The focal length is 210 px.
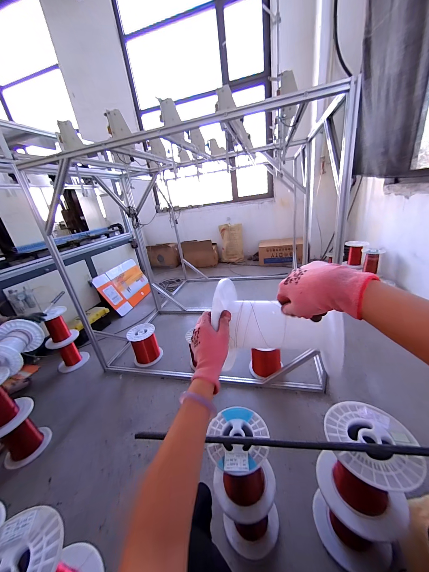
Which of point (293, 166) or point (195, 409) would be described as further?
point (293, 166)

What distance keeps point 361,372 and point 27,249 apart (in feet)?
8.24

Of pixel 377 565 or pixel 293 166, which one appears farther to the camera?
pixel 293 166

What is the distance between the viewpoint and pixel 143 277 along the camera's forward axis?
2.71 meters

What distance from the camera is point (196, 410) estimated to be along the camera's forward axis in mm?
314

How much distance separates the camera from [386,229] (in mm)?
1746

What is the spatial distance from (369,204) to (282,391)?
192.9 cm

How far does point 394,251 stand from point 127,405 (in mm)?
2218

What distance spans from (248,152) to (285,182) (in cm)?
93.2

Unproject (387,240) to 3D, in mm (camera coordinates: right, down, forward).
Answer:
(1447, -378, 1748)

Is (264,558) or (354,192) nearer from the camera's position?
(264,558)

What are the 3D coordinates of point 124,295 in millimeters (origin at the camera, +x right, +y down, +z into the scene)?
(-1022, 103, 2357)

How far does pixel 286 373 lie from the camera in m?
1.17

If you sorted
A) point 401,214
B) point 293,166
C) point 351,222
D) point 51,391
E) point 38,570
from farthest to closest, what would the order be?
point 351,222 > point 293,166 > point 401,214 > point 51,391 > point 38,570

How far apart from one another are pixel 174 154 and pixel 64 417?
1.98m

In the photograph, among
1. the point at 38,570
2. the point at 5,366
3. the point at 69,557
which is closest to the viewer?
the point at 38,570

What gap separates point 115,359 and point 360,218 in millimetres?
2608

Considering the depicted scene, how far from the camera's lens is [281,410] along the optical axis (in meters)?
1.06

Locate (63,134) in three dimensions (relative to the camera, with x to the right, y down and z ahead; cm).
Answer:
(-73.0, -73.1, 100.7)

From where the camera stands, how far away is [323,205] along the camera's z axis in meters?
2.28

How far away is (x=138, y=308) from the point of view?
2.34 metres

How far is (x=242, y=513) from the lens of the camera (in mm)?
591

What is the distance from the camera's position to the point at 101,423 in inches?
43.68
